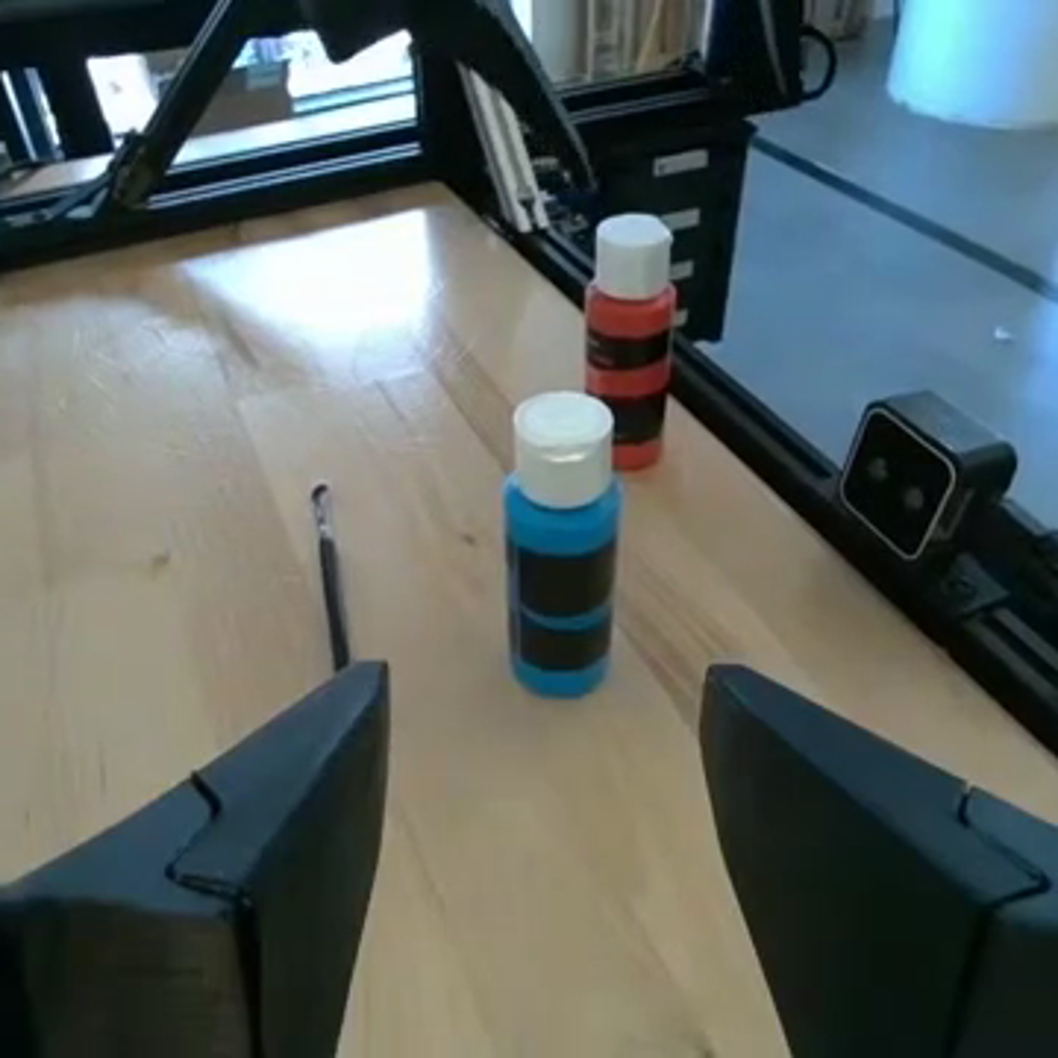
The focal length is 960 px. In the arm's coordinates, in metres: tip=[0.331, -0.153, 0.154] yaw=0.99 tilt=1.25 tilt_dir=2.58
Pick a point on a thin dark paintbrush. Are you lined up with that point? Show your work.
Thin dark paintbrush: at (333, 574)
Where the gripper would land if it went straight down: below the picture
Gap right in the picture ≈ -0.064 m
Gap up in the picture ≈ 0.196 m
Picture right, in the arm's axes = (cos(yaw), sin(yaw)) = (cos(0.99), sin(0.99)) = (0.549, 0.836)
Picture up, in the arm's axes = (-sin(yaw), cos(yaw)) = (-0.836, 0.549)
Move = gap right × picture right + gap up × picture up = -0.064 × (0.549, 0.836) + 0.196 × (-0.836, 0.549) = (-0.199, 0.054) m
Target = tip + move = (0.331, -0.153) + (-0.199, 0.054) = (0.132, -0.099) m
Length of the move = √((-0.199)² + 0.054²) = 0.206 m
Lined up (within 0.02 m)? 0.206 ≥ 0.02, so no
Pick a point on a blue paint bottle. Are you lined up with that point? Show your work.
Blue paint bottle: at (562, 551)
Where the gripper would land if it went straight down: below the picture
Gap right in the picture ≈ 0.016 m
Gap up in the picture ≈ 0.135 m
Picture right, in the arm's axes = (cos(yaw), sin(yaw)) = (cos(0.99), sin(0.99)) = (0.549, 0.836)
Picture up, in the arm's axes = (-sin(yaw), cos(yaw)) = (-0.836, 0.549)
Move = gap right × picture right + gap up × picture up = 0.016 × (0.549, 0.836) + 0.135 × (-0.836, 0.549) = (-0.104, 0.087) m
Target = tip + move = (0.331, -0.153) + (-0.104, 0.087) = (0.227, -0.066) m
Length of the move = √((-0.104)² + 0.087²) = 0.136 m
Lined up (within 0.02 m)? 0.136 ≥ 0.02, so no
